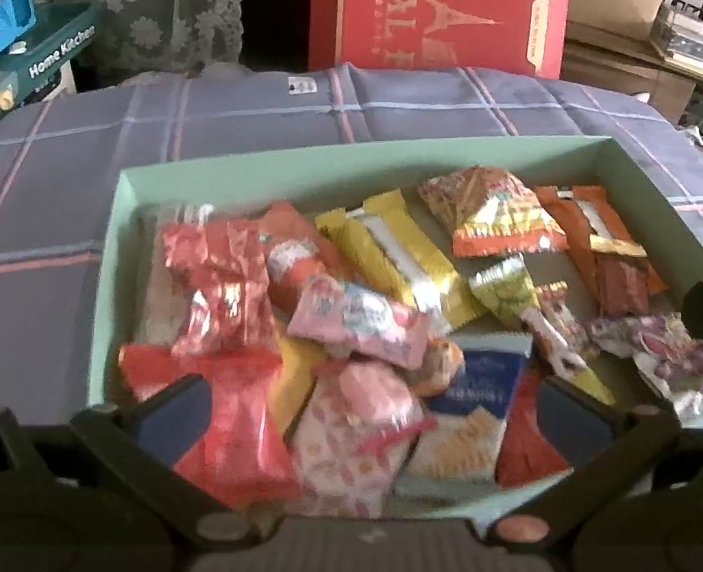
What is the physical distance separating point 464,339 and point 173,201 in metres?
0.203

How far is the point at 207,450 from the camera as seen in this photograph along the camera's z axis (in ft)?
0.699

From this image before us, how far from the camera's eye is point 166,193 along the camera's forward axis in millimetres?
315

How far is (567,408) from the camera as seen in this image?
0.114 metres

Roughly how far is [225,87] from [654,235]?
408 millimetres

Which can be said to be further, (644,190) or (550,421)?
(644,190)

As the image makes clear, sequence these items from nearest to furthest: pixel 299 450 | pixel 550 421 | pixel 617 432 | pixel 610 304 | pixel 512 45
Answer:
pixel 617 432 → pixel 550 421 → pixel 299 450 → pixel 610 304 → pixel 512 45

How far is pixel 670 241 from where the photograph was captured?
0.315m

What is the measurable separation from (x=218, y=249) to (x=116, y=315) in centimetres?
6.8

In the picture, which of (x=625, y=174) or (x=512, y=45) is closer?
(x=625, y=174)

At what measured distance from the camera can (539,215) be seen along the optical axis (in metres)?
0.304

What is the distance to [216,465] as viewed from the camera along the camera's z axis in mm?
213

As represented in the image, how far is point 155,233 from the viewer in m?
0.300

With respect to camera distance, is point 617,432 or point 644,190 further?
point 644,190

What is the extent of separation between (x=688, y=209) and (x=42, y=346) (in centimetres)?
53.2

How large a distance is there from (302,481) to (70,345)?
0.166 metres

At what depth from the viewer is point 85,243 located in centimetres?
32.8

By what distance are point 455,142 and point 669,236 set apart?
173 millimetres

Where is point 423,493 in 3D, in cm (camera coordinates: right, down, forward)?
(3.3, 9.8, 22.5)

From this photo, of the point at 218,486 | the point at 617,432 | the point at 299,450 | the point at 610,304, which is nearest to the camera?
the point at 617,432

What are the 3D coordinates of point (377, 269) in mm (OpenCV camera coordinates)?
(16, -10, 301)

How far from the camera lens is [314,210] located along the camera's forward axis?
1.159 feet

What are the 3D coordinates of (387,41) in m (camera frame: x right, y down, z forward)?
(0.043, -0.301, 0.578)
